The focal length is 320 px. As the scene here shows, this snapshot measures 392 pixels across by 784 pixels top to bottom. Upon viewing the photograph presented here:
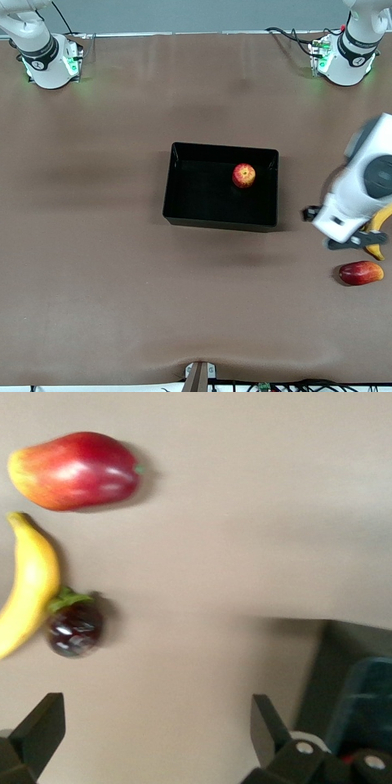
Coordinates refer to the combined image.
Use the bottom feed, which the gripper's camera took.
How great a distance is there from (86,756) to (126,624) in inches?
7.86

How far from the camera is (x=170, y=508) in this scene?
31.6 cm

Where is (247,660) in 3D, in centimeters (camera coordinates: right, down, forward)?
(5.6, 8.1, 35.4)

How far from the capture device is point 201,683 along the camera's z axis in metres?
0.365

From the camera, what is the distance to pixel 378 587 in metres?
0.324

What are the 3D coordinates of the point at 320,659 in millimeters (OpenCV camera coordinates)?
(125, 72, 325)

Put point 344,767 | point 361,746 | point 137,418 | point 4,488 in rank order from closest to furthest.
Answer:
1. point 344,767
2. point 137,418
3. point 4,488
4. point 361,746

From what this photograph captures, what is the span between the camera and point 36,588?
31.0 cm

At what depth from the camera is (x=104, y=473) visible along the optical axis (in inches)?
10.33

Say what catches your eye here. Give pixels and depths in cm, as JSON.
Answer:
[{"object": "dark purple fruit", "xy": [74, 627], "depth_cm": 30.3}]

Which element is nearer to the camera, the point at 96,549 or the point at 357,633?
the point at 357,633

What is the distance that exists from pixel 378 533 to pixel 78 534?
0.298 m

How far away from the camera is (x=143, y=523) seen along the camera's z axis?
32.2 cm

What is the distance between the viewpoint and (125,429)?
29.9cm

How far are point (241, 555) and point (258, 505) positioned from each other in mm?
51

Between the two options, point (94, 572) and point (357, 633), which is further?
point (94, 572)

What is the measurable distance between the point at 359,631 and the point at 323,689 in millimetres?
65

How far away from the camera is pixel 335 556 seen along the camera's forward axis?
318 mm
